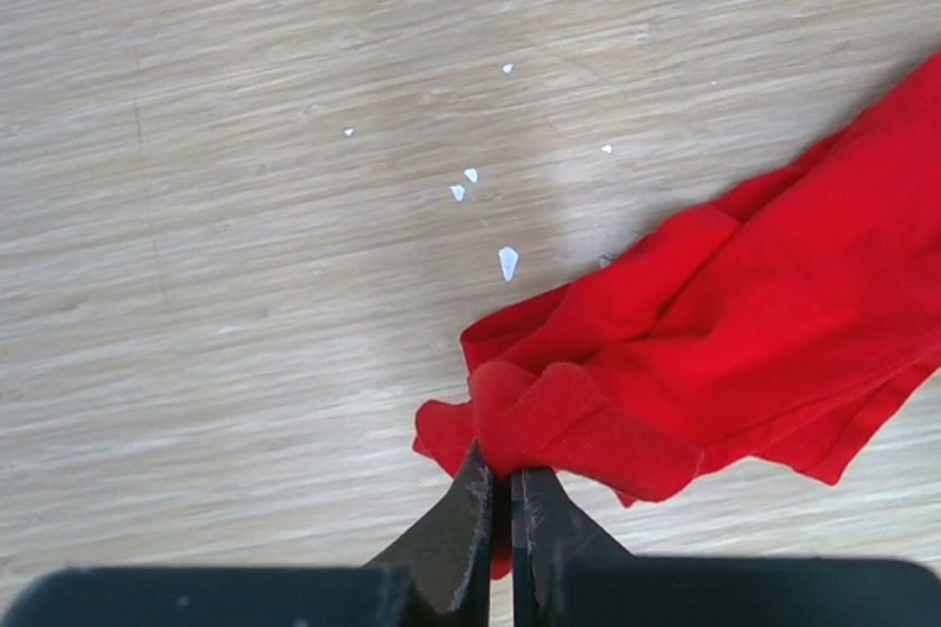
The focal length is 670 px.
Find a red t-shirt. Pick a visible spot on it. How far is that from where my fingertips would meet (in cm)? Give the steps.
Where the fingertips would meet: at (508, 456), depth ≈ 14.9 cm
Red t-shirt: at (760, 329), depth ≈ 30.3 cm
Forward = object depth - fingertip depth = 30.3 - 14.9 = 15.4 cm
Right of the fingertips ≈ 11.1 cm
Down from the fingertips ≈ -3.9 cm
Total distance = sqrt(forward^2 + right^2 + down^2) = sqrt(15.4^2 + 11.1^2 + (-3.9)^2) = 19.4 cm
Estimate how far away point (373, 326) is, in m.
0.336
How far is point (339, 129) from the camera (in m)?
0.318
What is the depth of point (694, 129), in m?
0.312
